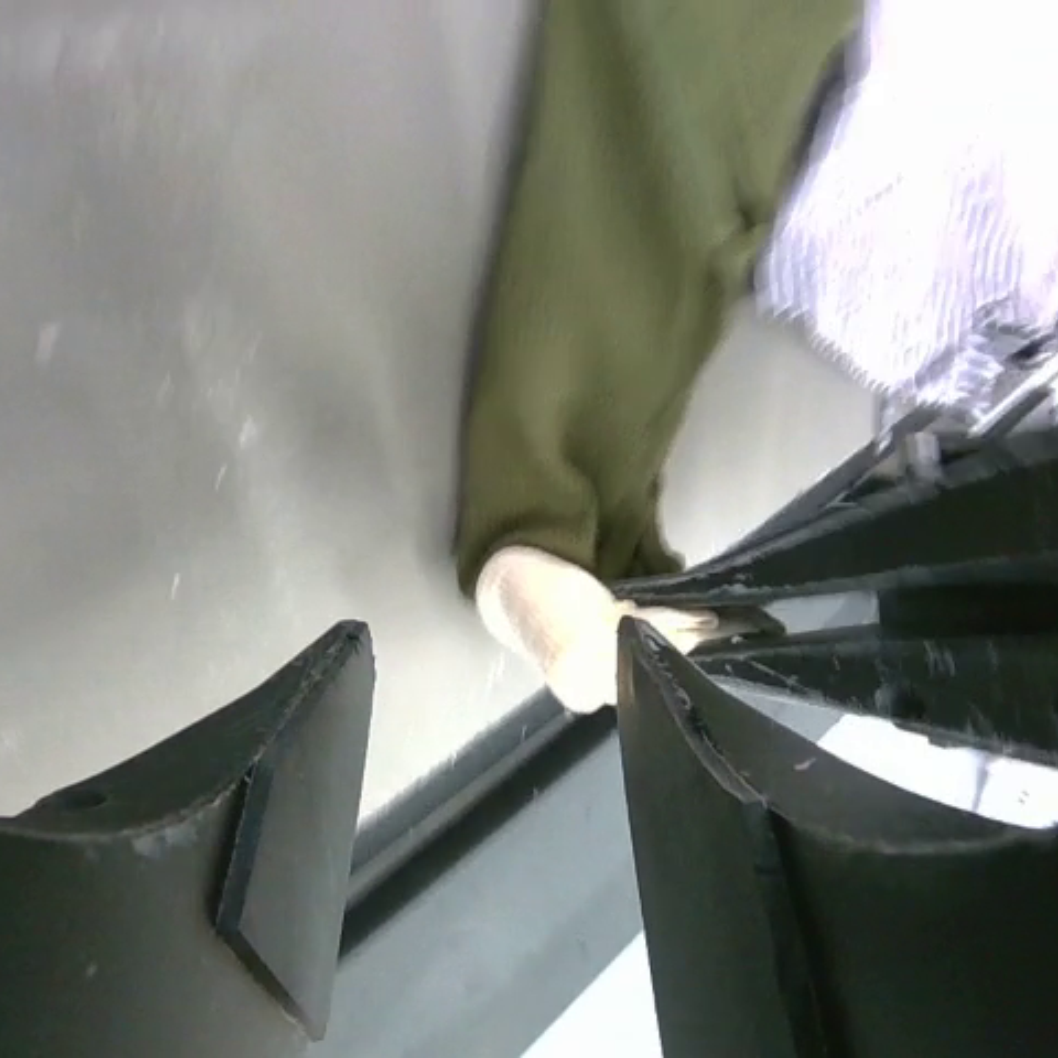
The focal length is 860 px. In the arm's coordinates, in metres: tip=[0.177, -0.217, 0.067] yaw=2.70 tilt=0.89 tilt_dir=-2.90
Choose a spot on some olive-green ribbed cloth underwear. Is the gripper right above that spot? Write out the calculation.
Olive-green ribbed cloth underwear: pixel (666, 104)
Going straight down, the gripper lands at: (314, 552)
Error right in the image ≈ 0.090 m
Error up in the image ≈ 0.092 m
Image right, in the arm's axes = (cos(yaw), sin(yaw)) = (cos(2.70), sin(2.70)) = (-0.904, 0.427)
Image up, in the arm's axes = (-sin(yaw), cos(yaw)) = (-0.427, -0.904)
Move = error right * image right + error up * image up = 0.090 * (-0.904, 0.427) + 0.092 * (-0.427, -0.904) = (-0.121, -0.045) m
Target = tip + move = (0.177, -0.217) + (-0.121, -0.045) = (0.056, -0.262) m
Length of the move = sqrt((-0.121)^2 + (-0.045)^2) = 0.129 m
Lined up (within 0.02 m)? 0.129 >= 0.02, so no
